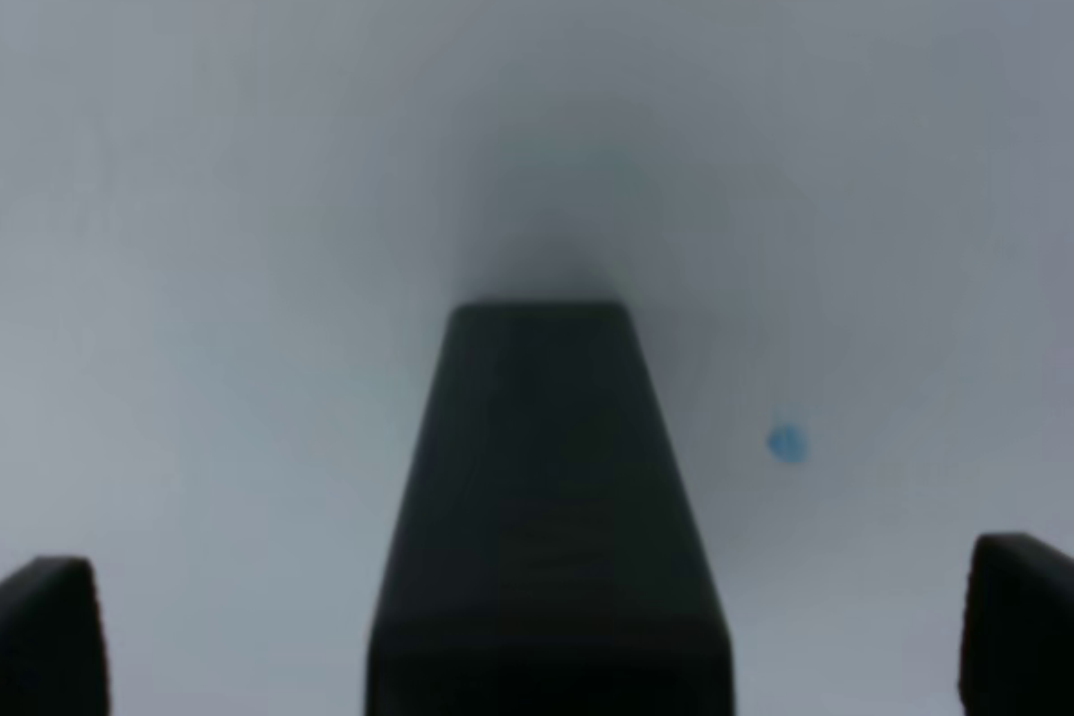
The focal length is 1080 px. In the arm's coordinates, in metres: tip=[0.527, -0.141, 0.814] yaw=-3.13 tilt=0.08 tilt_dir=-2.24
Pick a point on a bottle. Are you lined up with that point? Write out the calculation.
Bottle: at (544, 501)
Spot straight below the gripper: (539, 604)
Offset right in the image ~ 0.001 m
Offset up in the image ~ 0.010 m
Image right, in the arm's axes = (cos(yaw), sin(yaw)) = (cos(-3.13), sin(-3.13)) = (-1.000, -0.012)
Image up, in the arm's axes = (-sin(yaw), cos(yaw)) = (0.012, -1.000)
Move = offset right * image right + offset up * image up = 0.001 * (-1.000, -0.012) + 0.010 * (0.012, -1.000) = (-0.001, -0.010) m
New position = tip + move = (0.527, -0.141) + (-0.001, -0.010) = (0.526, -0.151) m
Length of the move = sqrt((-0.001)**2 + (-0.010)**2) = 0.010 m
Lined up (within 0.02 m)? 0.010 < 0.02, so yes
